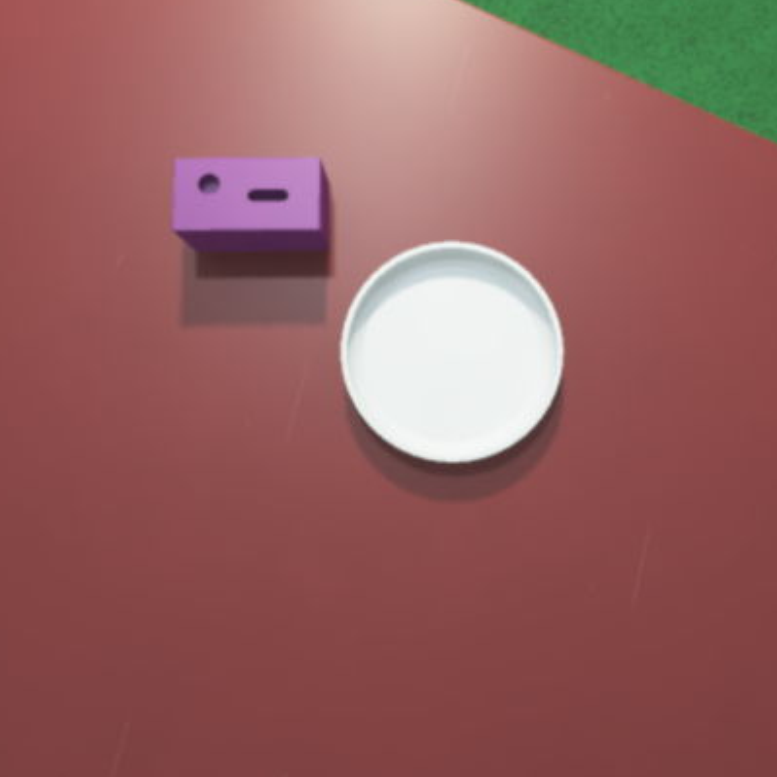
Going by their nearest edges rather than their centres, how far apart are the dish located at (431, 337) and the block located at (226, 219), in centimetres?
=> 2.8
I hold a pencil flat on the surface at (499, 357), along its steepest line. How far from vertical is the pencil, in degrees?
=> 90
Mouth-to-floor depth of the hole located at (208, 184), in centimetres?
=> 0.7
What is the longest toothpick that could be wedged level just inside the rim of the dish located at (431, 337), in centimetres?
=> 10.0
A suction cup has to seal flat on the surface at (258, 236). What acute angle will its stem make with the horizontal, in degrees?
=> 2
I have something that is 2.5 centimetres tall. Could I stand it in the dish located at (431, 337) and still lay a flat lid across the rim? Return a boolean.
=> False
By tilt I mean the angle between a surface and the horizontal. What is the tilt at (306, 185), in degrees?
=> 0
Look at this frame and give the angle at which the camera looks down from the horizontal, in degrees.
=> 84
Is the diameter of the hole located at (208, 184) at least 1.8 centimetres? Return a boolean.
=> False
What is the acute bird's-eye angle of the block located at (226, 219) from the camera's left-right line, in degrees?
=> 0
